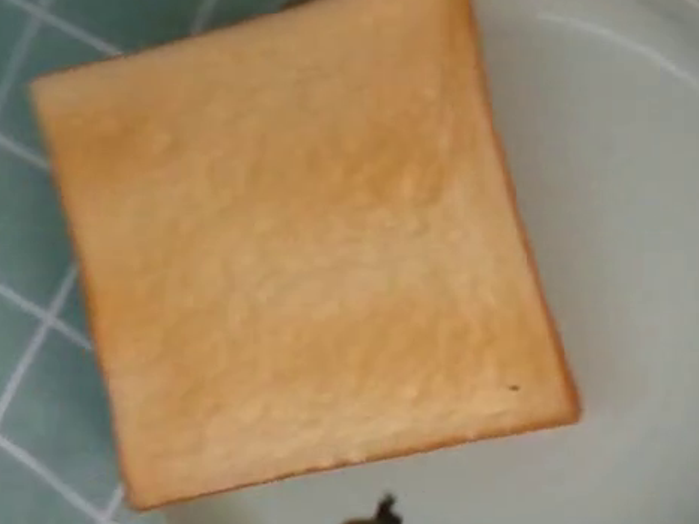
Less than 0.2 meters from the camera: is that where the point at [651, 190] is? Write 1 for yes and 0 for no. 0
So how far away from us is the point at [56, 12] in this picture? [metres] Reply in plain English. Roughly 0.413 meters.
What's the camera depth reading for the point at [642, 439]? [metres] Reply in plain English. Close to 0.344 meters.
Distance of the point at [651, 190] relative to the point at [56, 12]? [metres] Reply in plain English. Around 0.186 meters.
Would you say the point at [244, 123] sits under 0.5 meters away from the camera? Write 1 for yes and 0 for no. 1
